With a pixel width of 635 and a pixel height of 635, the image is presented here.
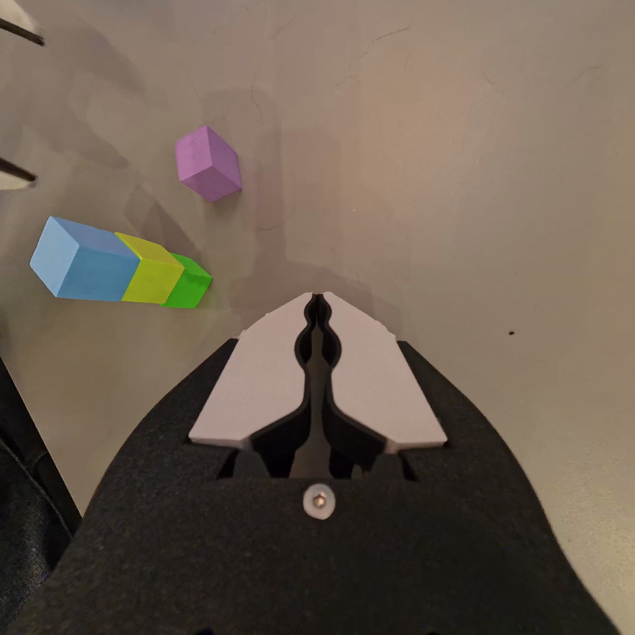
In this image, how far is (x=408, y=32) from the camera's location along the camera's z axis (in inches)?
5.26

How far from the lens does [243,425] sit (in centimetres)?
6.6

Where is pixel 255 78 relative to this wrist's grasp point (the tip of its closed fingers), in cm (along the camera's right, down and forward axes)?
(-3.9, -13.9, 2.4)

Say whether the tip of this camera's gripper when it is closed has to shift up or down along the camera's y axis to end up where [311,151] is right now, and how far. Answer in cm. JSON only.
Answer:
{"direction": "up", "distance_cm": 8.4}

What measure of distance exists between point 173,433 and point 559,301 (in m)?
0.145

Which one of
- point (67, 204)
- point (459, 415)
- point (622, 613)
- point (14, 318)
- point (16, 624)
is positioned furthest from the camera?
point (14, 318)

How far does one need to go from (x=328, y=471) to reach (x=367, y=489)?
0.104 metres

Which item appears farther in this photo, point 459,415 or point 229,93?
point 229,93

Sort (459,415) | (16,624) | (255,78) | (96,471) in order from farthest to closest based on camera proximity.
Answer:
(96,471)
(255,78)
(459,415)
(16,624)

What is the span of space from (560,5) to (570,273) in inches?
4.41

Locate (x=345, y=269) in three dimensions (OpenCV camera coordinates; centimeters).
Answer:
(1.5, -2.6, 14.3)

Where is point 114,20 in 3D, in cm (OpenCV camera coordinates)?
(-16.8, -24.6, 22.1)

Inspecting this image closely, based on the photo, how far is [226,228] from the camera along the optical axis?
0.567 ft

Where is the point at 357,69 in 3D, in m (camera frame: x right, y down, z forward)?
(0.021, -0.133, 0.143)

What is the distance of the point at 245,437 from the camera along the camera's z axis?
64mm

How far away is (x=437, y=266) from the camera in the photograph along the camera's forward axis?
0.126 m

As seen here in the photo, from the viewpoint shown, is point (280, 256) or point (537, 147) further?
point (280, 256)

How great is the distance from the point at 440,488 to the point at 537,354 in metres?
0.088

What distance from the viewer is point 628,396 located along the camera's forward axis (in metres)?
0.100

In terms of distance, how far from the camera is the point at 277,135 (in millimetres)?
161

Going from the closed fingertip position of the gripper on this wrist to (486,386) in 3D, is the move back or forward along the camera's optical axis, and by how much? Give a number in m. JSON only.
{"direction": "back", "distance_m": 0.026}

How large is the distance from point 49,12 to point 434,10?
0.372 metres

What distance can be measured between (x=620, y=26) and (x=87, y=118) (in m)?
0.348

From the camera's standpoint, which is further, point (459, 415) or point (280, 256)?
point (280, 256)

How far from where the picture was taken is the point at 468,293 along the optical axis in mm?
121

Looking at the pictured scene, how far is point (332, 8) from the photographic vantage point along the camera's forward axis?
14.9cm

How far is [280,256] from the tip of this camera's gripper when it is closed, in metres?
0.037
